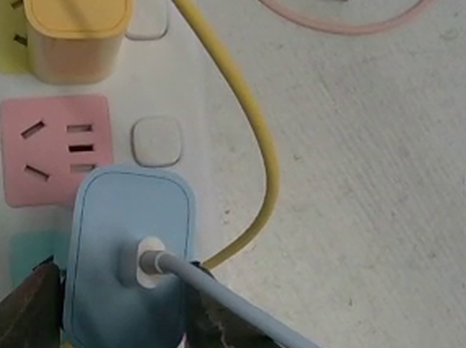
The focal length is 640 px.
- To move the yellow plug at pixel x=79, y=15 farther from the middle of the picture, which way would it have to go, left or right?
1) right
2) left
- 2
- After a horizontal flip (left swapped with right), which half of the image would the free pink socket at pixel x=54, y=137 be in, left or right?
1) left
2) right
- 2
